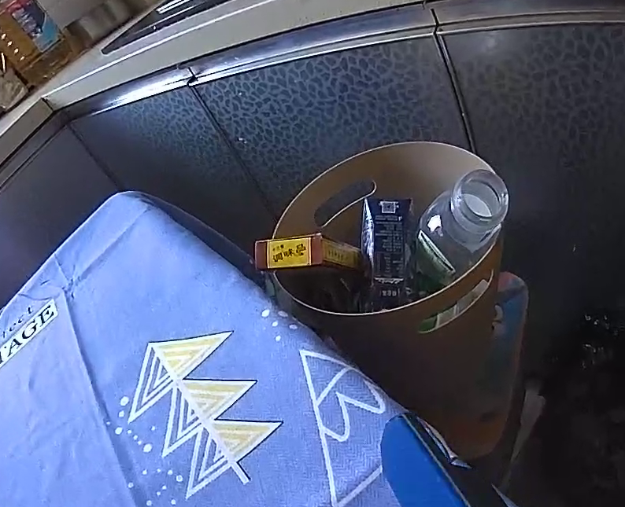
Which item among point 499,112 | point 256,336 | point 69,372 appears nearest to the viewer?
point 256,336

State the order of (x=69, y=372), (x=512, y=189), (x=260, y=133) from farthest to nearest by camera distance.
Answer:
(x=260, y=133) > (x=512, y=189) > (x=69, y=372)

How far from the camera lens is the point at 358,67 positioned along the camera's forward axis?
540mm

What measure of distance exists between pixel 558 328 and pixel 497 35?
1.445 ft

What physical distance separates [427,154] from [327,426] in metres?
0.31

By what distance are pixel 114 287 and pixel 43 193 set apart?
56.9 cm

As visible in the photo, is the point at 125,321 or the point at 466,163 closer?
the point at 125,321

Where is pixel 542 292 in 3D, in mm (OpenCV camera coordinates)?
(338, 49, 642)

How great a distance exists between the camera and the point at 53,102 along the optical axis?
83.1cm

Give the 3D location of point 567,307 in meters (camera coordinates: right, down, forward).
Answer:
(0.381, 0.070, 0.636)

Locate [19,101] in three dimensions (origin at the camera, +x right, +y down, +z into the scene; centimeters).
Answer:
(-70.3, -39.9, 99.9)

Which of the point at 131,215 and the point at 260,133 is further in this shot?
the point at 260,133

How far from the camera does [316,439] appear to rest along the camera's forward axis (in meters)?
0.26

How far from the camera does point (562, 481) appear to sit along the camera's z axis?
601 millimetres

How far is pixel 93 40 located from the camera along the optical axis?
3.469 feet

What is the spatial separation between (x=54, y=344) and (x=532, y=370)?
0.72 meters

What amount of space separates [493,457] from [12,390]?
0.50 metres

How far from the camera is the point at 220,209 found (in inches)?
35.10

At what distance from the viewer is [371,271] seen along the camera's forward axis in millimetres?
410

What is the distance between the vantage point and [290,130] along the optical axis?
66.5cm

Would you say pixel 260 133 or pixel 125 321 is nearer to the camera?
pixel 125 321

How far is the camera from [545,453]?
635 millimetres

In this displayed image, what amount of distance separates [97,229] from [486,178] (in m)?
0.42
